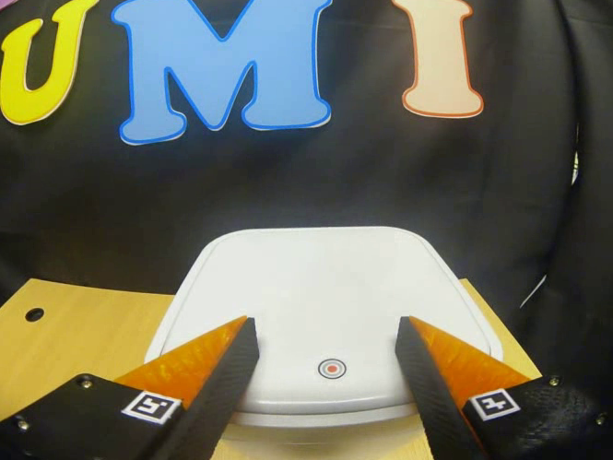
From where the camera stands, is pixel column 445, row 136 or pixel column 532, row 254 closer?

Pixel column 445, row 136.

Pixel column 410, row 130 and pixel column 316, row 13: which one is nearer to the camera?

Pixel column 316, row 13.

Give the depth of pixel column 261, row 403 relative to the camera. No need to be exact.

12 cm.

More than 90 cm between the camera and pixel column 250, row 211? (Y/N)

N.

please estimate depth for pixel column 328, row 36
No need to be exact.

36 cm.

